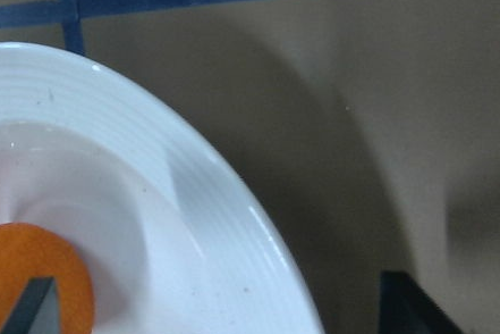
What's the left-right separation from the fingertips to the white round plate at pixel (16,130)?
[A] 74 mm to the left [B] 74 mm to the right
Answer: A
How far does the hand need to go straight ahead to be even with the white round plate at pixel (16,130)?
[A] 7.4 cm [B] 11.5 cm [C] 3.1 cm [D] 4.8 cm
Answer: D
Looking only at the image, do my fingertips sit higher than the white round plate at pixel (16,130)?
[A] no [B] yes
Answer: A
